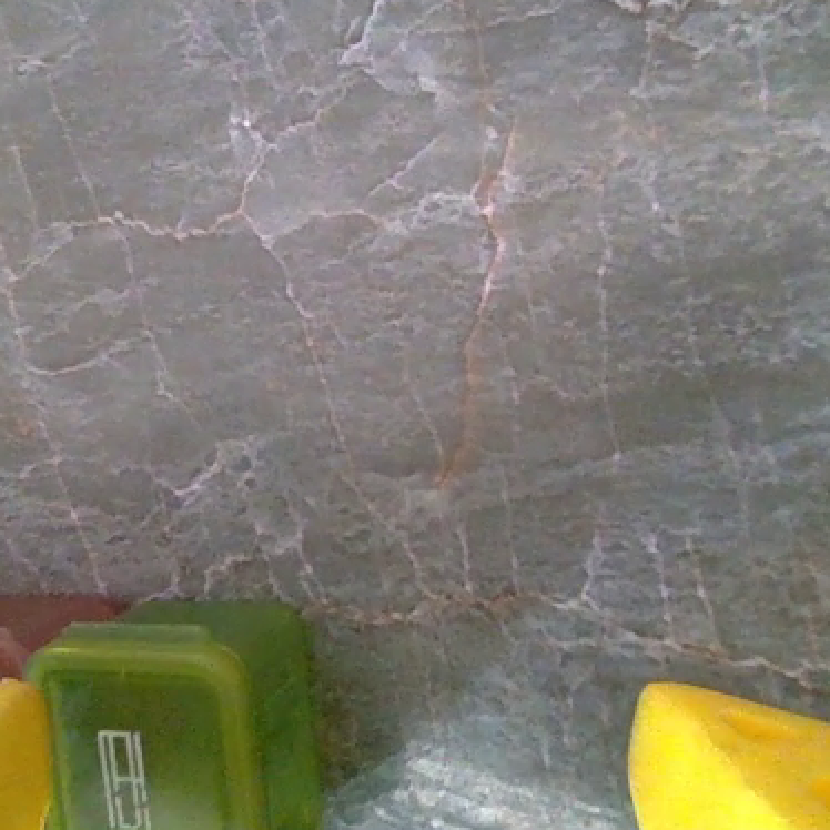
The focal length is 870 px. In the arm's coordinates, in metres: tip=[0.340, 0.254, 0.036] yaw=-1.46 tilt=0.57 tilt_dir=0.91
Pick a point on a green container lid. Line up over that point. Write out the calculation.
Green container lid: pixel (187, 795)
Where the gripper would land: (398, 668)
Error right in the image ≈ -0.015 m
Error up in the image ≈ -0.008 m
Image right, in the arm's axes = (cos(yaw), sin(yaw)) = (cos(-1.46), sin(-1.46)) = (0.111, -0.994)
Image up, in the arm's axes = (-sin(yaw), cos(yaw)) = (0.994, 0.111)
Move = error right × image right + error up × image up = -0.015 × (0.111, -0.994) + (-0.008) × (0.994, 0.111) = (-0.010, 0.014) m
New position = tip + move = (0.340, 0.254) + (-0.010, 0.014) = (0.330, 0.268) m
Distance to move = √((-0.010)² + 0.014²) = 0.017 m
Lined up to begin with (within 0.02 m)? 0.017 < 0.02, so yes
